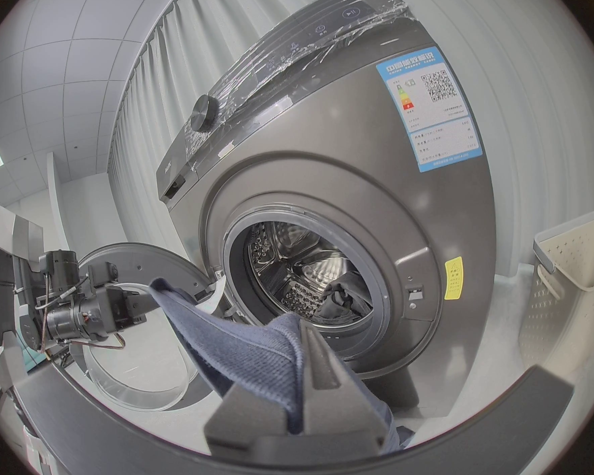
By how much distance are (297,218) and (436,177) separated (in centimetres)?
16.4

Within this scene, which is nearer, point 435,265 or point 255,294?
point 435,265

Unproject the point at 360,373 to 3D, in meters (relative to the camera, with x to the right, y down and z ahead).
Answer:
(0.129, 0.276, 0.292)

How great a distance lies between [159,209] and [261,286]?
1.676 m

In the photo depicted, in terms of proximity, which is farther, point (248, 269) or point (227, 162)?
point (248, 269)

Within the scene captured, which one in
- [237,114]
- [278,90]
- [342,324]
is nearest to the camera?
[278,90]

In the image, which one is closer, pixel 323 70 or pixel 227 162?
pixel 323 70

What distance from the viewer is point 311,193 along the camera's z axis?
0.209 m

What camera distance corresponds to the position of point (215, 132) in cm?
22.2

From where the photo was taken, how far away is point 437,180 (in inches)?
5.34

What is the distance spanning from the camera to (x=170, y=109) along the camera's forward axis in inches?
36.98

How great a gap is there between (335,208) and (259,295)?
316mm

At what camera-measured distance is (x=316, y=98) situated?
154 millimetres

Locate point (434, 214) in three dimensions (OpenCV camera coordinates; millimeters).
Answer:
(138, -22, 149)

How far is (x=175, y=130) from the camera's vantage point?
3.248 feet

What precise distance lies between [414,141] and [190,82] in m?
1.395

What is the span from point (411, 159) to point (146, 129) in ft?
7.070

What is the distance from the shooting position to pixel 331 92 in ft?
0.476

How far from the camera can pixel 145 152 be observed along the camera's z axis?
130.6 centimetres

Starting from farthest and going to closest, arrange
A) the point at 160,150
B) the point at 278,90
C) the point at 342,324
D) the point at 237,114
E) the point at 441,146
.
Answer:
the point at 160,150, the point at 342,324, the point at 237,114, the point at 278,90, the point at 441,146

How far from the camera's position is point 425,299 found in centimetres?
18.5

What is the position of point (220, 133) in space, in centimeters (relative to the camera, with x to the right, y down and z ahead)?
(-11.2, -15.4, 22.1)

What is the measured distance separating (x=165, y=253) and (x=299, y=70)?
41.3 centimetres
